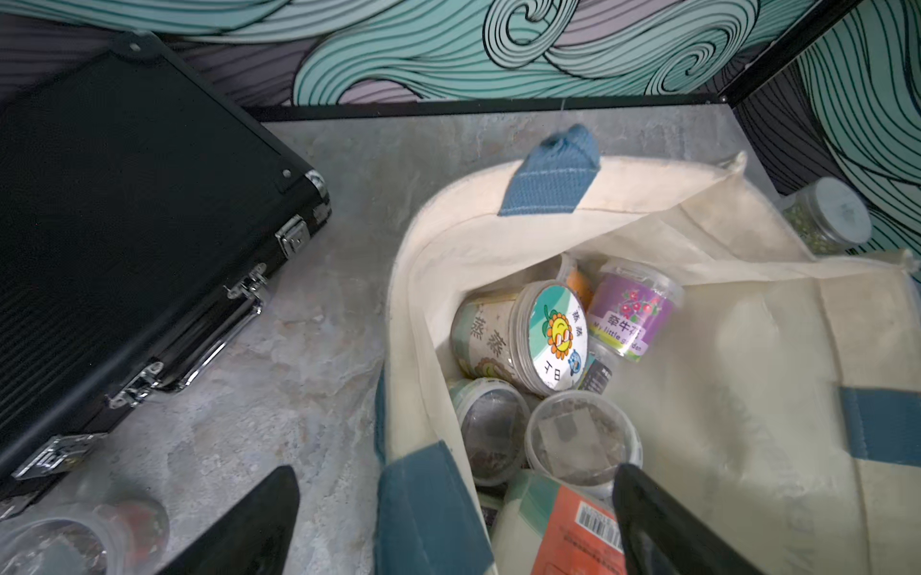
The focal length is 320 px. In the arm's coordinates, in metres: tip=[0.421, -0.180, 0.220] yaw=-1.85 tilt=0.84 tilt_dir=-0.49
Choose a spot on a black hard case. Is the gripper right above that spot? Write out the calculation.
Black hard case: at (151, 190)
Spot straight below the gripper: (447, 469)
Error right in the picture ≈ -0.196 m
Error up in the picture ≈ 0.163 m
Picture right, in the arm's axes = (cos(yaw), sin(yaw)) = (cos(-1.85), sin(-1.85)) = (-0.276, -0.961)
Picture up, in the arm's axes = (-sin(yaw), cos(yaw)) = (0.961, -0.276)
Move = error right * picture right + error up * picture up = -0.196 * (-0.276, -0.961) + 0.163 * (0.961, -0.276) = (0.211, 0.143) m
New position = tip + move = (0.421, -0.180) + (0.211, 0.143) = (0.632, -0.037) m
Length of the move = sqrt(0.211^2 + 0.143^2) = 0.255 m
Lined up (within 0.02 m)? 0.255 >= 0.02, so no
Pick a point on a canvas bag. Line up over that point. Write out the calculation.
Canvas bag: at (769, 396)
Spot straight below the gripper: (447, 469)
Error right in the picture ≈ 0.233 m
Error up in the picture ≈ 0.027 m
Picture right, in the arm's axes = (cos(yaw), sin(yaw)) = (cos(-1.85), sin(-1.85)) = (-0.276, -0.961)
Picture up, in the arm's axes = (-sin(yaw), cos(yaw)) = (0.961, -0.276)
Move = error right * picture right + error up * picture up = 0.233 * (-0.276, -0.961) + 0.027 * (0.961, -0.276) = (-0.038, -0.231) m
New position = tip + move = (0.421, -0.180) + (-0.038, -0.231) = (0.383, -0.411) m
Length of the move = sqrt((-0.038)^2 + (-0.231)^2) = 0.234 m
Lined up already (within 0.02 m)? 0.234 >= 0.02, so no
